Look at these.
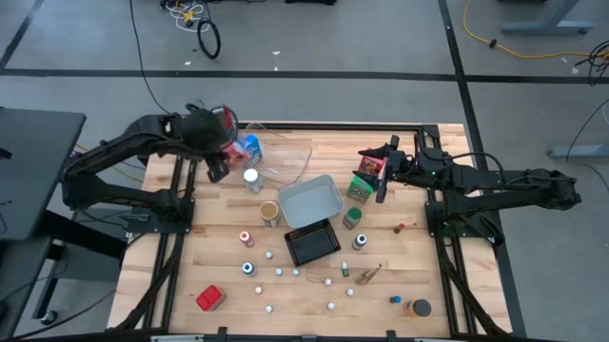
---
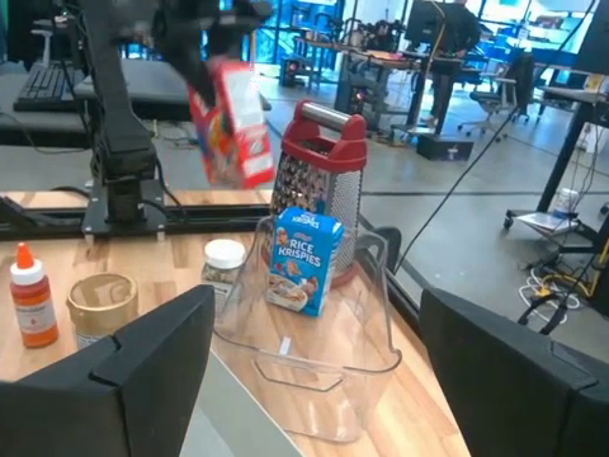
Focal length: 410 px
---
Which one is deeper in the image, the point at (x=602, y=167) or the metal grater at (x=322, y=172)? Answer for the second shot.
Comparing the point at (x=602, y=167) and the metal grater at (x=322, y=172), the more distant object is the point at (x=602, y=167).
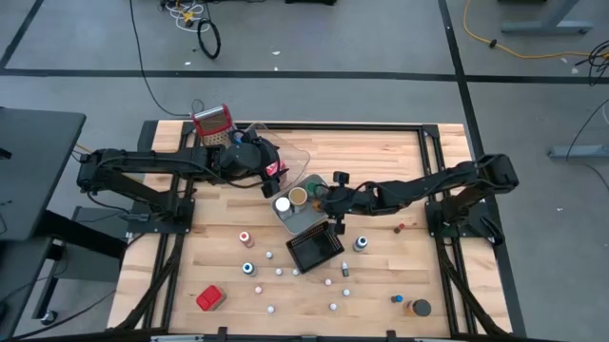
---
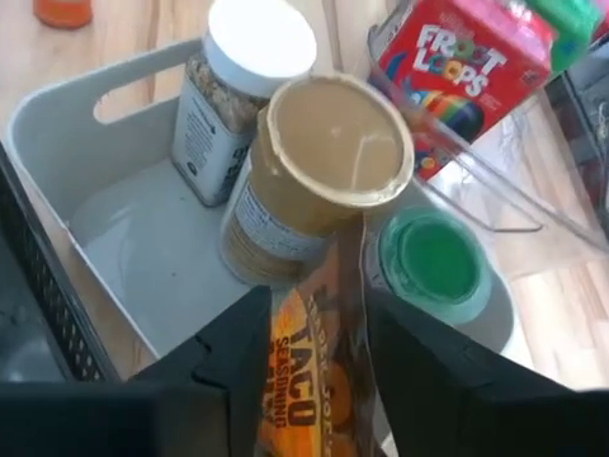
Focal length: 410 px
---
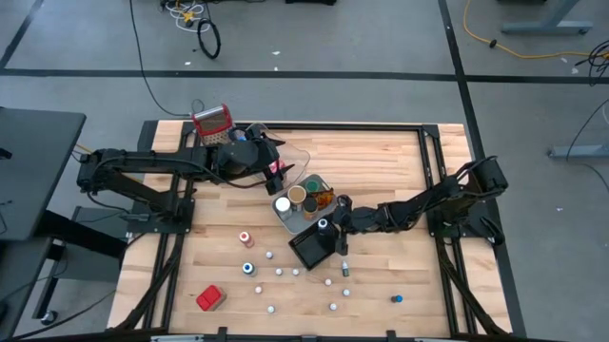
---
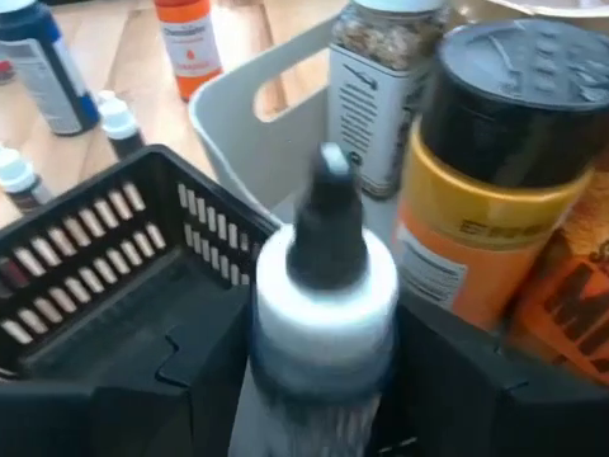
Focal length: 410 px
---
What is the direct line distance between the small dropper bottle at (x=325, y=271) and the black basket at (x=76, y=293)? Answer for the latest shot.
The straight-line distance between the small dropper bottle at (x=325, y=271) and the black basket at (x=76, y=293) is 16cm.
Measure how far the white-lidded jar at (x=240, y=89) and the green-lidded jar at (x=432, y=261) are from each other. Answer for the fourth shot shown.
Measured point to point, the white-lidded jar at (x=240, y=89) and the green-lidded jar at (x=432, y=261) are 10cm apart.
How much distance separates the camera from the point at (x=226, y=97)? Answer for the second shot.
The z-distance from the camera to the point at (x=226, y=97) is 40cm.
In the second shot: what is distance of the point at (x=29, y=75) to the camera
From the lens, the point at (x=29, y=75) is about 121cm away.
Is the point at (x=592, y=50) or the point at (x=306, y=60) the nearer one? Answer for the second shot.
Checking the point at (x=592, y=50) against the point at (x=306, y=60), the one with less depth is the point at (x=592, y=50).
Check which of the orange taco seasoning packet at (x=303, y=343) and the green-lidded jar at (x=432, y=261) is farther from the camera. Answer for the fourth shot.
Of the pair the orange taco seasoning packet at (x=303, y=343) and the green-lidded jar at (x=432, y=261), the one farther out is the green-lidded jar.
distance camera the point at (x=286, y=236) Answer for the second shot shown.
Seen from the camera, the point at (x=286, y=236) lies at a depth of 51cm.
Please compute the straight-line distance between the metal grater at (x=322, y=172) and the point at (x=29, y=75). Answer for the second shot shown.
The estimated distance from the point at (x=29, y=75) to the metal grater at (x=322, y=172) is 115cm.
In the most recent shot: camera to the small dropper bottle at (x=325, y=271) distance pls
The distance from the camera to the small dropper bottle at (x=325, y=271) is 8cm.
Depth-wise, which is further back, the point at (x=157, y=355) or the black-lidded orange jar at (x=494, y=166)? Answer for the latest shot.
As for the point at (x=157, y=355) and the black-lidded orange jar at (x=494, y=166), the farther away is the black-lidded orange jar at (x=494, y=166).
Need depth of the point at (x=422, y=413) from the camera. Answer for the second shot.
The point at (x=422, y=413) appears at a camera distance of 43cm.
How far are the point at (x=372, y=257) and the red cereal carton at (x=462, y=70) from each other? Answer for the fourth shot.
Straight-line distance, the point at (x=372, y=257) to the red cereal carton at (x=462, y=70): 14cm.
